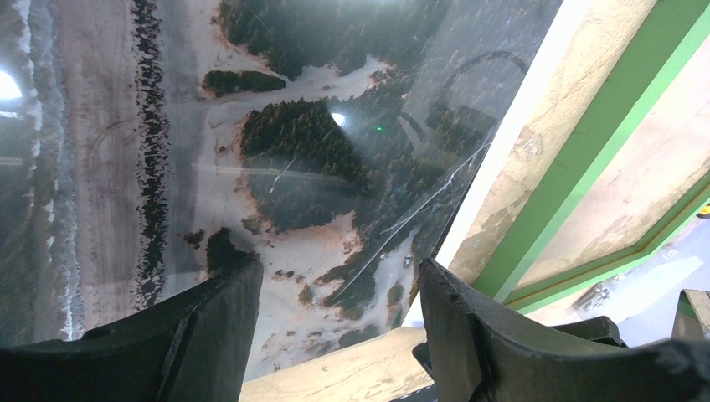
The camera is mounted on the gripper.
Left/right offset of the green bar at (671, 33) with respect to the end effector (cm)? right by 14.7
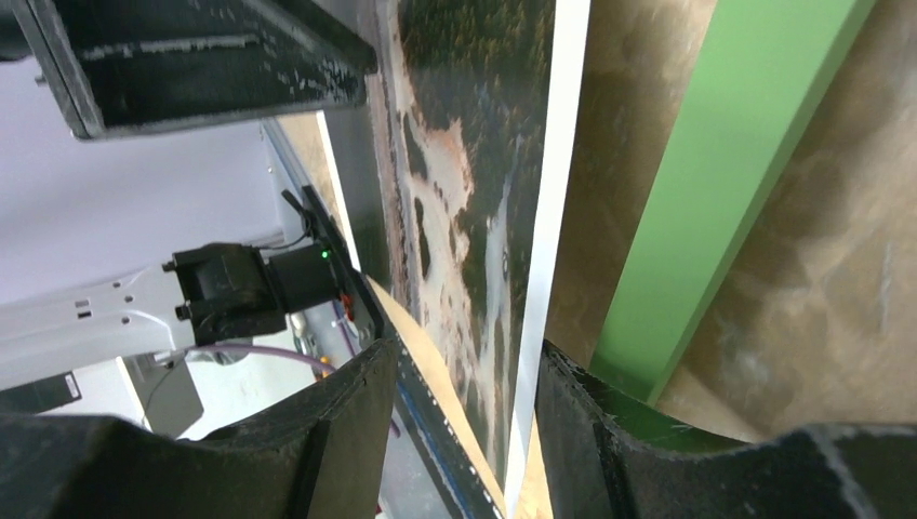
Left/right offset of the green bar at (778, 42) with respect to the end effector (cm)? right by 5.2
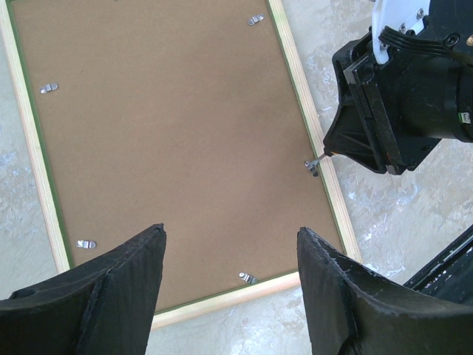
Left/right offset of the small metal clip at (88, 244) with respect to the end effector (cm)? left by 17.6
